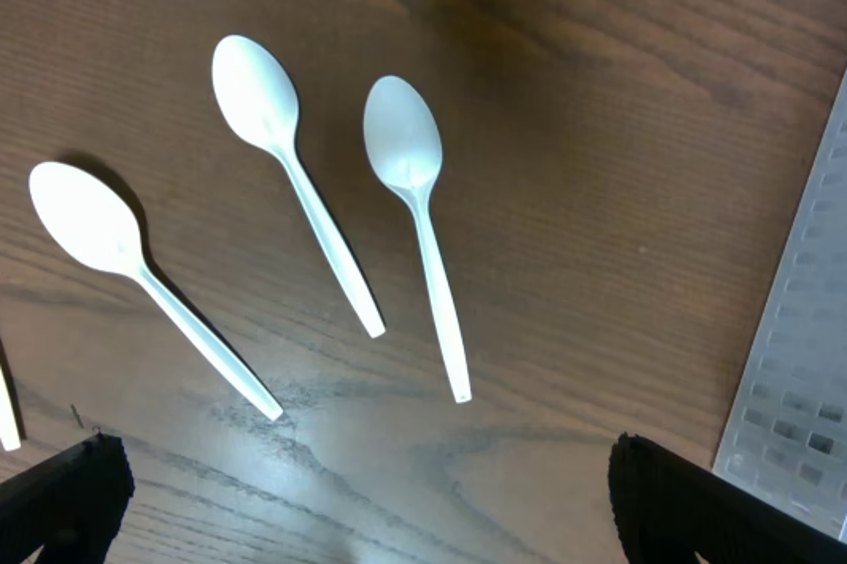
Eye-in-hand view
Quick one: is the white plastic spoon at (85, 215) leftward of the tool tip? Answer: Yes.
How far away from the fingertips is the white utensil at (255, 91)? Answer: 21.3 centimeters.
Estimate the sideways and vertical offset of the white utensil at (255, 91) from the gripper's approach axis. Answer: 5.3 centimeters to the left, 4.5 centimeters up.
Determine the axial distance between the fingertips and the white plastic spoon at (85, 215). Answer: 17.3 centimeters.
